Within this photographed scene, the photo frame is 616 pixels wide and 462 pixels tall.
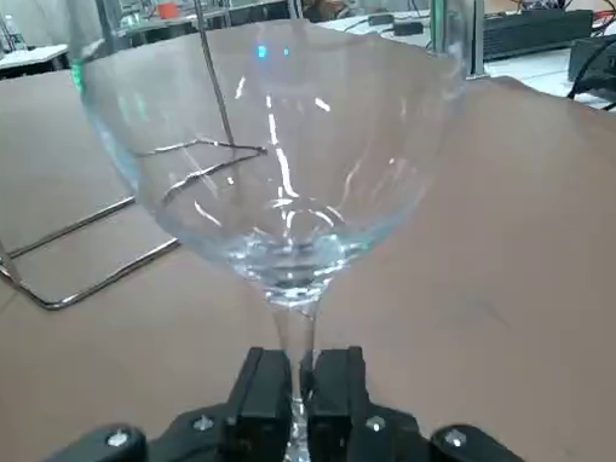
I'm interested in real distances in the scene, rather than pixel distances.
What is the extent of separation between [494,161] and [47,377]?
0.371m

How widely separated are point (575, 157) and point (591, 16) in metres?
0.622

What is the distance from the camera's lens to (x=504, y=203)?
1.117 ft

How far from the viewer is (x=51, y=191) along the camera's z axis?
51.3 cm

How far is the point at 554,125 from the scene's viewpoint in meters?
0.470

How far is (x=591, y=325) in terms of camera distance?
0.218 meters

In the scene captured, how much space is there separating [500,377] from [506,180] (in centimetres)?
21.7

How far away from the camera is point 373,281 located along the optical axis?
0.280 meters

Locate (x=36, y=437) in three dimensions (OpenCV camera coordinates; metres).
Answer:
(-0.120, 0.092, 0.212)

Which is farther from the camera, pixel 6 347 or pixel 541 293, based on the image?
pixel 6 347

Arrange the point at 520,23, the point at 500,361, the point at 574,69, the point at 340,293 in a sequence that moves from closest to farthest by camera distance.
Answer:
the point at 500,361
the point at 340,293
the point at 574,69
the point at 520,23

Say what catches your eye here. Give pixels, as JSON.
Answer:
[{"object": "goblet", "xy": [269, 149]}]

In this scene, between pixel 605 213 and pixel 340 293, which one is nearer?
pixel 340 293

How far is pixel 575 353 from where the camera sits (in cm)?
20.4

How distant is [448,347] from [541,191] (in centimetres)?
19.0

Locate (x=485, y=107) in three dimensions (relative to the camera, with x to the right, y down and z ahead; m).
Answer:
(0.217, -0.151, 0.560)

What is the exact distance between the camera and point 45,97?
1.168m

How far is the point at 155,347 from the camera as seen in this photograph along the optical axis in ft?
0.839
